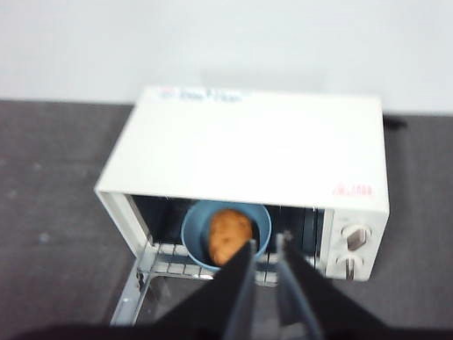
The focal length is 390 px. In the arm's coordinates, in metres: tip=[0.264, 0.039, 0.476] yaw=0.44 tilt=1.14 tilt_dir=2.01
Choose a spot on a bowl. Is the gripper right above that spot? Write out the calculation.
Bowl: at (226, 231)
Where the gripper would land: below the picture
Error right in the picture: about -0.056 m
Error up in the picture: about 0.226 m
Picture right, in the arm's axes = (cos(yaw), sin(yaw)) = (cos(0.44), sin(0.44)) = (0.905, 0.426)
Picture up, in the arm's axes = (-sin(yaw), cos(yaw)) = (-0.426, 0.905)
Move = error right * picture right + error up * picture up = -0.056 * (0.905, 0.426) + 0.226 * (-0.426, 0.905) = (-0.147, 0.181) m
New position = tip + move = (0.264, 0.039) + (-0.147, 0.181) = (0.117, 0.220) m
Distance to move = sqrt((-0.147)^2 + 0.181^2) = 0.233 m
Lined up (within 0.02 m)? 0.233 >= 0.02, so no
